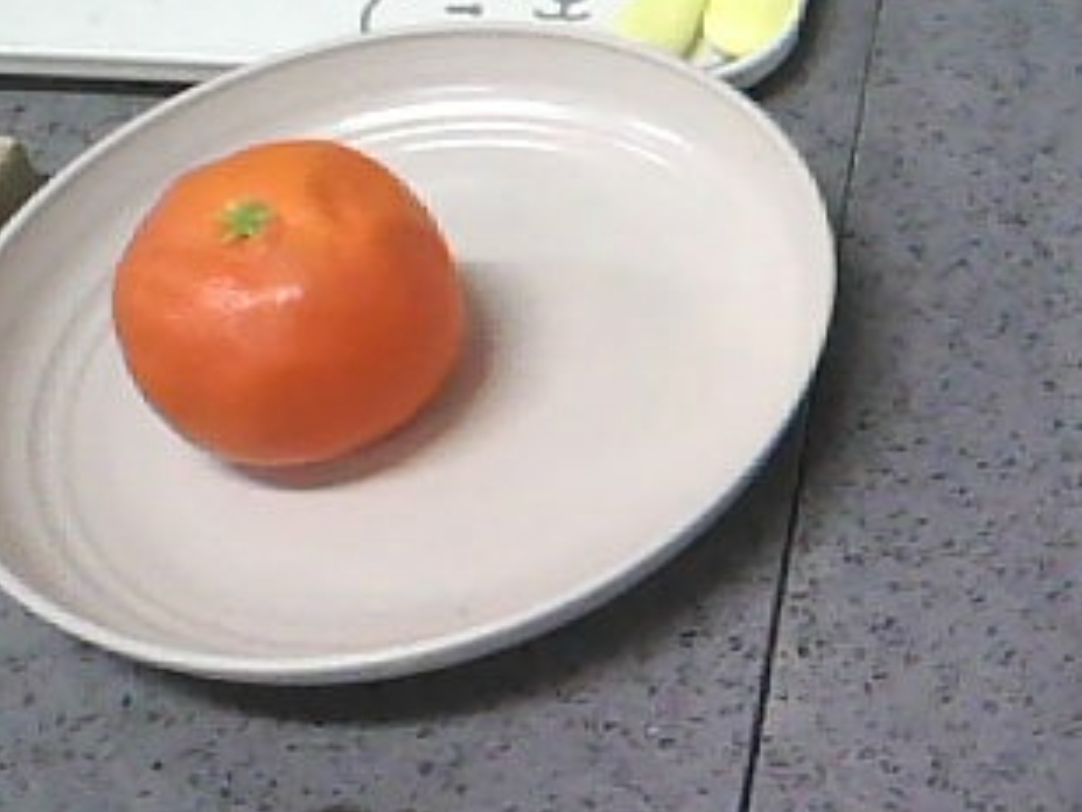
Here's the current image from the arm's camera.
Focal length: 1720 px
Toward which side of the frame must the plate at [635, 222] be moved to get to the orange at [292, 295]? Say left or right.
left
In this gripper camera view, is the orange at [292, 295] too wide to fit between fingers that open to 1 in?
yep
